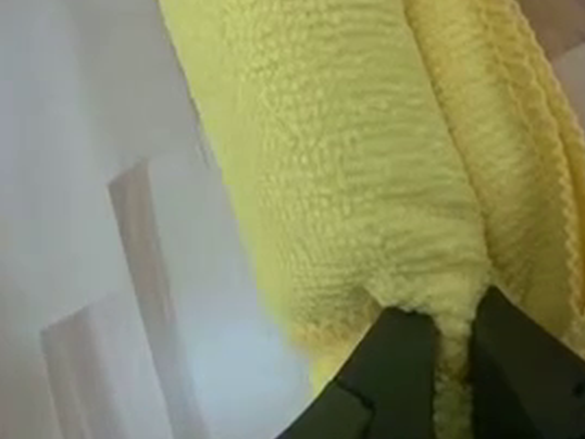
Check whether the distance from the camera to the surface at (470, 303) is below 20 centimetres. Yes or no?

yes

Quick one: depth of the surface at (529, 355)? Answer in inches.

3.1 inches

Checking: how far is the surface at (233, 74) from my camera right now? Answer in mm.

107 millimetres

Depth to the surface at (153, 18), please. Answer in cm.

17.3 centimetres

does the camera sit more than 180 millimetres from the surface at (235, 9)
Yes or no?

no

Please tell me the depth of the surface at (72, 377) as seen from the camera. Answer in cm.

19.8 centimetres

